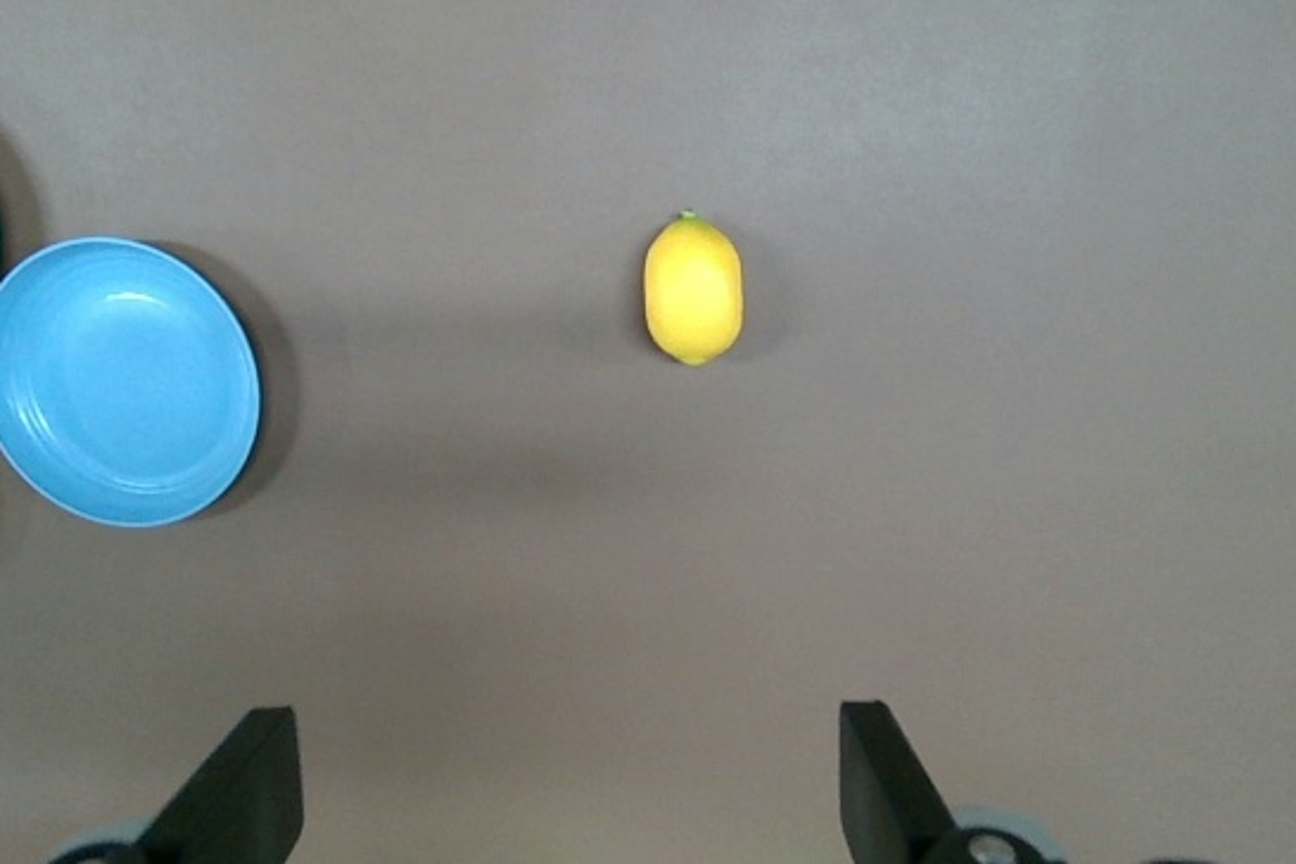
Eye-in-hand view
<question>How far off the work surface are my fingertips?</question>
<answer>17.6 inches.</answer>
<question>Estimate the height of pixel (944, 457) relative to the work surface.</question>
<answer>0.0 inches.</answer>
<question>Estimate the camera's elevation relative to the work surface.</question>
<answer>23.4 inches.</answer>
